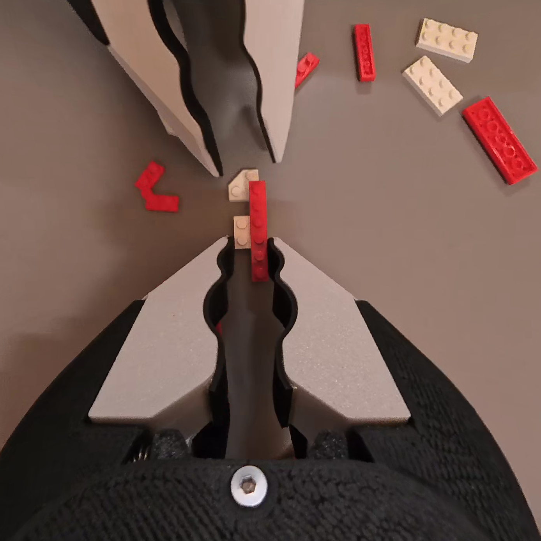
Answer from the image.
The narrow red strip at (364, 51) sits 6.9in from the camera.
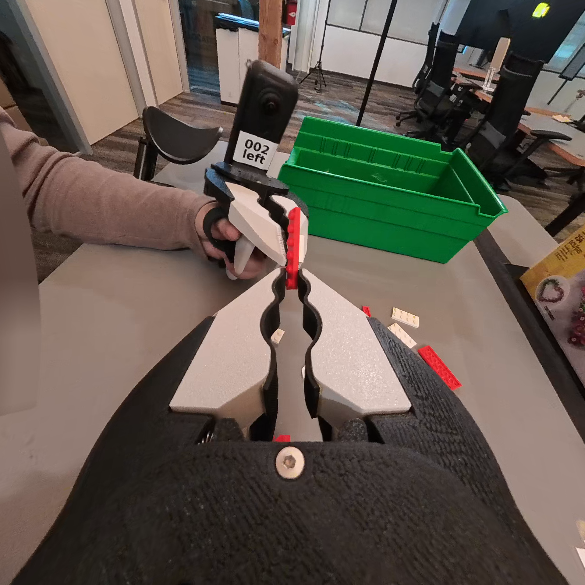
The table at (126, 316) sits 9.9in from the camera.
